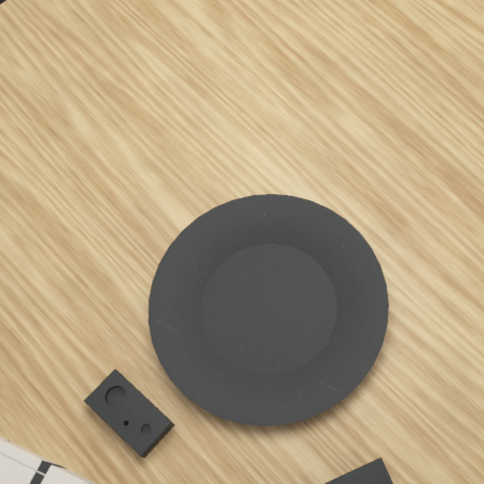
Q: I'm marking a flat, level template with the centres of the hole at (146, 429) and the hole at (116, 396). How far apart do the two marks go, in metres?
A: 0.040 m
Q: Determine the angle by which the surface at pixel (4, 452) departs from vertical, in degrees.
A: 90°
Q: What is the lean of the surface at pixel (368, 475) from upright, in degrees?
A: 90°
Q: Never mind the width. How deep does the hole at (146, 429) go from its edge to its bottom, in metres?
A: 0.005 m
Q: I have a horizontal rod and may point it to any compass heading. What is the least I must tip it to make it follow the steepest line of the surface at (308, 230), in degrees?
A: 14°
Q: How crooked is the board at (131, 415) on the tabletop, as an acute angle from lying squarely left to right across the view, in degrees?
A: 43°
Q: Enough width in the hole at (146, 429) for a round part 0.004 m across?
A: Yes
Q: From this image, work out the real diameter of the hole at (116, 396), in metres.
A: 0.019 m
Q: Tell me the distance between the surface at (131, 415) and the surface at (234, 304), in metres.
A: 0.135 m
